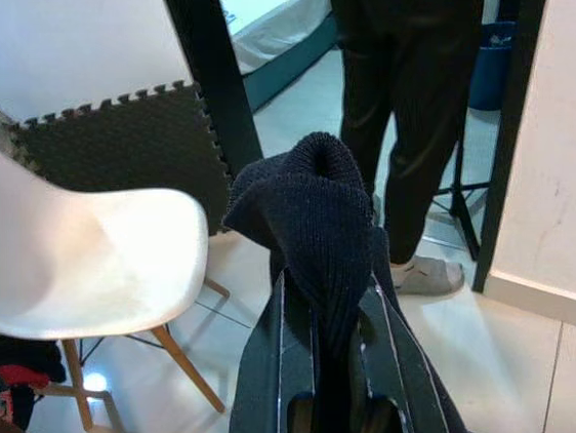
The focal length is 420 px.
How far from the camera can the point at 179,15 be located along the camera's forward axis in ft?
3.17

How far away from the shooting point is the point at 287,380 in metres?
0.07

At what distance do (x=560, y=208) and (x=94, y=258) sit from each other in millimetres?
950

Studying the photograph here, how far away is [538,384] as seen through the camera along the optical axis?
2.889 feet

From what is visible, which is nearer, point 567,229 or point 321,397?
point 321,397

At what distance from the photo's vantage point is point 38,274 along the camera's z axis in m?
0.79

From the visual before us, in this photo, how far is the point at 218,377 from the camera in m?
0.96

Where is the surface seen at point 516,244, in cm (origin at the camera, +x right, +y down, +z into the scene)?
(51.9, 6.4, 92.2)

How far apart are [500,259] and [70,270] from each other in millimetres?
948

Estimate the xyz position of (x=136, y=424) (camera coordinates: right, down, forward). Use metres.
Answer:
(-0.340, 0.466, 0.923)

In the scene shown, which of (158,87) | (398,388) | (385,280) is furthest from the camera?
(158,87)

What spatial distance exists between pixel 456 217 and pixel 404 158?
0.42 m

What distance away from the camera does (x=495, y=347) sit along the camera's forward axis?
0.96 metres

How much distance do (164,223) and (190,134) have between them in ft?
1.10

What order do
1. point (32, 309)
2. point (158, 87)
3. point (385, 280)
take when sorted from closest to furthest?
point (385, 280), point (32, 309), point (158, 87)

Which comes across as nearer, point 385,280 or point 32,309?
point 385,280

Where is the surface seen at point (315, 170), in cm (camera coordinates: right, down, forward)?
(0.6, -1.0, 8.8)

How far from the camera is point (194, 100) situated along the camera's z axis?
1.06m

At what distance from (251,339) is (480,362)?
1.02 meters

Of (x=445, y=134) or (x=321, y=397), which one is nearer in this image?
(x=321, y=397)

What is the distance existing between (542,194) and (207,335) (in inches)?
32.84

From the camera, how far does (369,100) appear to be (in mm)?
976

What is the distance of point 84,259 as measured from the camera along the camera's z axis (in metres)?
0.82
